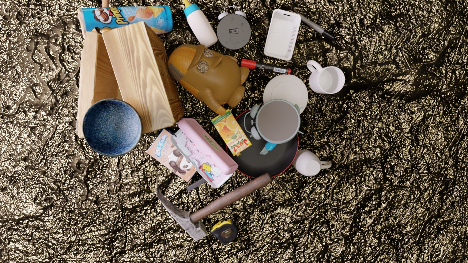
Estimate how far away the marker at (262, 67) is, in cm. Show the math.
Edge pixels: (240, 62), (290, 72)
Physical size across the view ≈ 14.8 cm
Size in pixels = √((290 - 240)² + (72 - 62)²) = 51 px
Focal length ≈ 340 px
Depth = focal length × physical size / size in pixels = 340 × 14.8 / 51 = 98.7 cm
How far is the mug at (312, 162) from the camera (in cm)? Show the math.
Edge pixels: (299, 151), (328, 168)
Physical size across the view ≈ 10.0 cm
Size in pixels = √((328 - 299)² + (168 - 151)²) = 34 px
Depth = focal length × physical size / size in pixels = 340 × 10.0 / 34 = 100.0 cm
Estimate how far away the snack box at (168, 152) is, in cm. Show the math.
Edge pixels: (154, 140), (196, 171)
Physical size across the view ≈ 15.2 cm
Size in pixels = √((196 - 154)² + (171 - 140)²) = 52 px
Depth = focal length × physical size / size in pixels = 340 × 15.2 / 52 = 99.4 cm
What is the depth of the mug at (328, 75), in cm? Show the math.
Edge pixels: (308, 78), (345, 78)
Physical size across the view ≈ 10.2 cm
Size in pixels = 345 - 308 = 37 px
Depth = focal length × physical size / size in pixels = 340 × 10.2 / 37 = 93.7 cm
